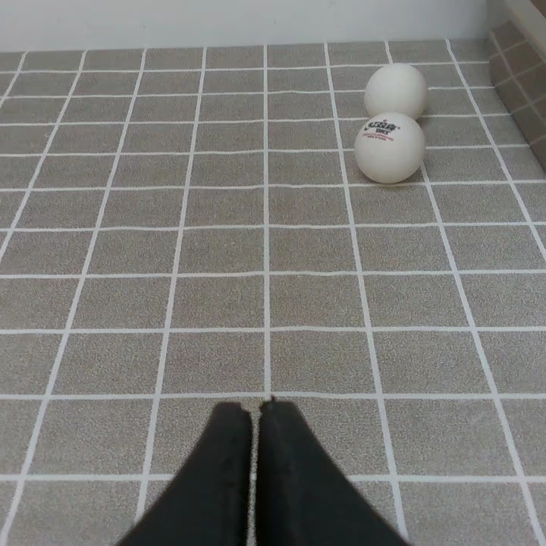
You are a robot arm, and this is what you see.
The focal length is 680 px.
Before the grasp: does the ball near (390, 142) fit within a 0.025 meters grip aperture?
No
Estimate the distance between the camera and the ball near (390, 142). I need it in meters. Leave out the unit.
0.402
